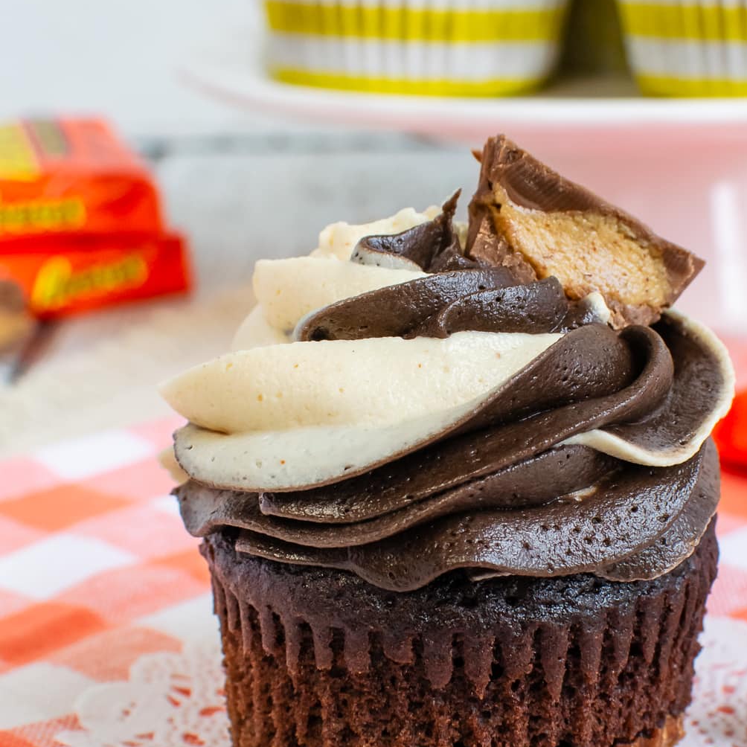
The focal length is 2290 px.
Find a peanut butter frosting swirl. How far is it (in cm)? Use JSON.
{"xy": [454, 422], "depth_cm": 27.5}
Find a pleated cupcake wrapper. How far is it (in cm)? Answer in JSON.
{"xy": [410, 9], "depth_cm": 48.3}
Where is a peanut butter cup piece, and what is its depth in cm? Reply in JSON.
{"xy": [571, 236], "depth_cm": 29.9}
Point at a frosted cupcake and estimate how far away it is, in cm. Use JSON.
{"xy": [459, 514], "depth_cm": 27.4}
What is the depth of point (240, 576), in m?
0.293
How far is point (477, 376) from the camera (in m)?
0.280
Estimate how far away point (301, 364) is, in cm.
28.3
